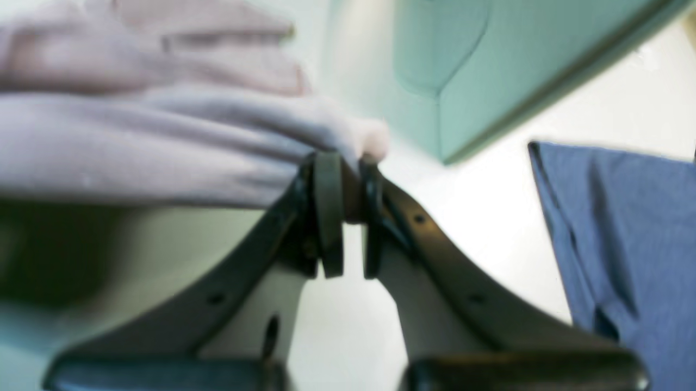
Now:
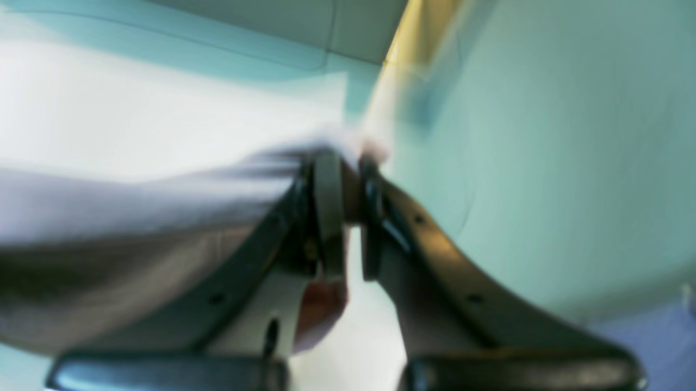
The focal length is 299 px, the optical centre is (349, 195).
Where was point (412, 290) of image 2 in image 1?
on the gripper
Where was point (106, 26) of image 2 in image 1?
out of view
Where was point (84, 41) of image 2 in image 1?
out of view
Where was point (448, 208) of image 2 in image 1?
[459, 39]
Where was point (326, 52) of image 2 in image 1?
out of view
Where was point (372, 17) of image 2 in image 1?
out of view
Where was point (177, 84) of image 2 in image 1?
out of view
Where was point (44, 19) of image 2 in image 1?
out of view
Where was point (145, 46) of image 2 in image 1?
out of view
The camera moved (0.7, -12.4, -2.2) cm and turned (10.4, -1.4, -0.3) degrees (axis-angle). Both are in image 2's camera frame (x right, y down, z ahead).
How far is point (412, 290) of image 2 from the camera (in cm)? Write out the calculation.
Match in image 1: it moves with the camera, so can't triangulate
Estimated depth ≈ 7.4 cm
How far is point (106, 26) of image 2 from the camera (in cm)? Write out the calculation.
Match in image 1: out of view, so can't triangulate
Estimated depth ≈ 43.4 cm
